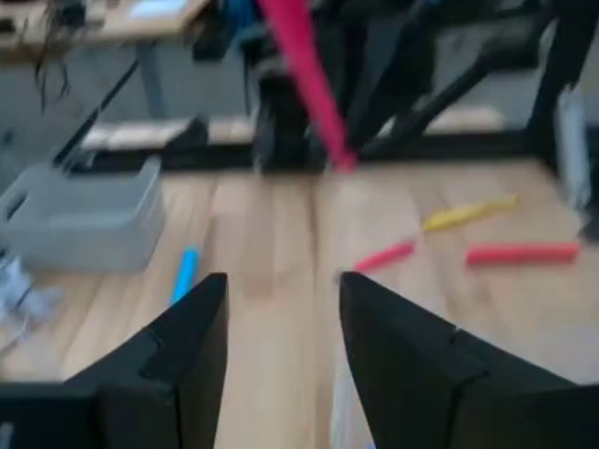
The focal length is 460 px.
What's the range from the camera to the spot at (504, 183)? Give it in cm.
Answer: It's about 66.8 cm away.
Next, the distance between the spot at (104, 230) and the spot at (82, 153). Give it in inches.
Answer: Approximately 12.6 in.
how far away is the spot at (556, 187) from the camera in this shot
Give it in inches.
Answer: Estimated at 25.8 in.
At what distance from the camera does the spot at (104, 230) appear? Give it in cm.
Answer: Close to 49.3 cm.
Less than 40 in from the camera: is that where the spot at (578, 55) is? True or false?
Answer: True
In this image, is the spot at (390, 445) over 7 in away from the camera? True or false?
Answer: False
